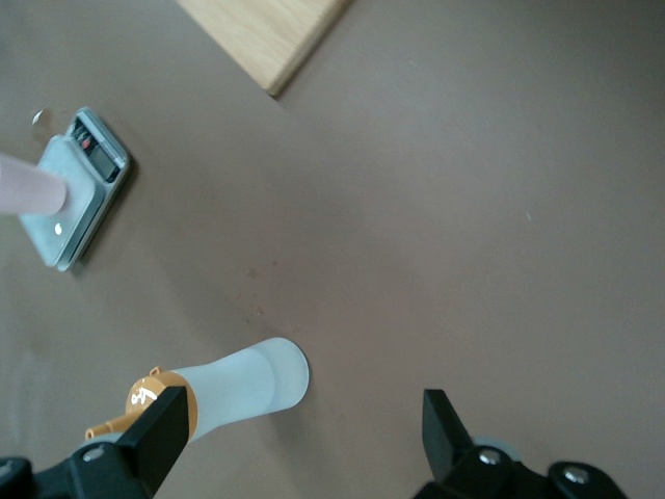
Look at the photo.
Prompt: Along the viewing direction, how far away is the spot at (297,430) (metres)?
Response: roughly 0.401 m

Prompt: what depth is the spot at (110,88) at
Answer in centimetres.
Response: roughly 58.1 cm

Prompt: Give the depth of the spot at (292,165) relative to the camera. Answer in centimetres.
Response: roughly 42.5 cm

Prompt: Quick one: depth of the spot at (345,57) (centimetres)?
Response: roughly 40.5 cm

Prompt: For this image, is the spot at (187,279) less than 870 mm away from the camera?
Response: yes

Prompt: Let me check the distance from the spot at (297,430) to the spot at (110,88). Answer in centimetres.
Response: roughly 53.8 cm

